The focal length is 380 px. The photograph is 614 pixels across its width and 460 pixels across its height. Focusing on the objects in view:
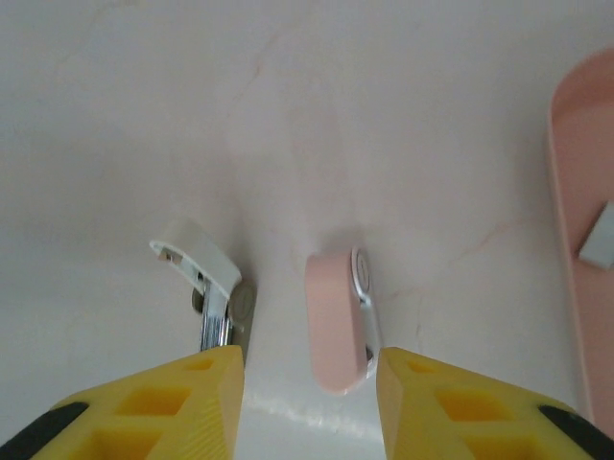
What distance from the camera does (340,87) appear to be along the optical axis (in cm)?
21.0

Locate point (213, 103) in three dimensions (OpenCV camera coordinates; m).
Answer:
(-0.059, -0.082, 0.242)

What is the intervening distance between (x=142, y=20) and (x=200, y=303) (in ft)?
0.685

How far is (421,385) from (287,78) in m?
0.196

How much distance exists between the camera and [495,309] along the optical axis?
17.5 centimetres

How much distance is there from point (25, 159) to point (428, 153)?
12.75 inches

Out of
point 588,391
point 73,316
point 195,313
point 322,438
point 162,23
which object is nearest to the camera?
point 588,391

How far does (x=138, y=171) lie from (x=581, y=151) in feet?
0.850

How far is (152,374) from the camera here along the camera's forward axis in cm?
7.4

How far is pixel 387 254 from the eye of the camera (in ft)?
0.642

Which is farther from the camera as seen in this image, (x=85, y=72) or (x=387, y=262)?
(x=85, y=72)

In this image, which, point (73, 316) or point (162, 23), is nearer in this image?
point (162, 23)

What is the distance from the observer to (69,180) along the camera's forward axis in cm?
29.2

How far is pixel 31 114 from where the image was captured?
31.4 centimetres

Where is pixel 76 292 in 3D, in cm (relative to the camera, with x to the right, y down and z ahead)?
(-17.4, 4.8, 28.3)

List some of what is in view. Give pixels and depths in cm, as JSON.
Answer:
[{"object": "salmon-pink tray", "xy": [585, 172], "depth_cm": 16.2}]

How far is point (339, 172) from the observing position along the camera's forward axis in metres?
0.208

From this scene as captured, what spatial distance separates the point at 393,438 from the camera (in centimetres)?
7.8
